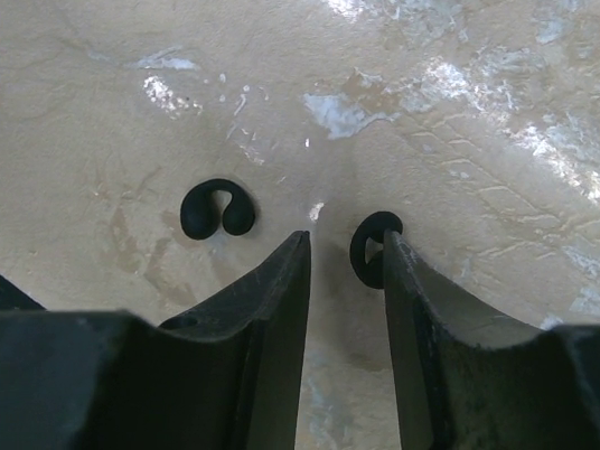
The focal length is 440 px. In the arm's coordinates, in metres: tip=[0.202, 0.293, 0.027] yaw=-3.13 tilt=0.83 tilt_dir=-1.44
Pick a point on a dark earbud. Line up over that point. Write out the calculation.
Dark earbud: pixel (198, 209)
Going straight down, the gripper lands at: (351, 234)
Offset right in the picture: about -0.056 m
Offset up in the picture: about 0.009 m
Picture right, in the arm's axes = (cos(yaw), sin(yaw)) = (cos(-3.13), sin(-3.13)) = (-1.000, -0.012)
Picture up, in the arm's axes = (-sin(yaw), cos(yaw)) = (0.012, -1.000)
Move = offset right * picture right + offset up * picture up = -0.056 * (-1.000, -0.012) + 0.009 * (0.012, -1.000) = (0.056, -0.008) m
Goal = tip + move = (0.202, 0.293) + (0.056, -0.008) = (0.258, 0.285) m
Distance to move = sqrt(0.056^2 + (-0.008)^2) = 0.057 m
Already lined up (within 0.02 m)? 0.057 >= 0.02, so no
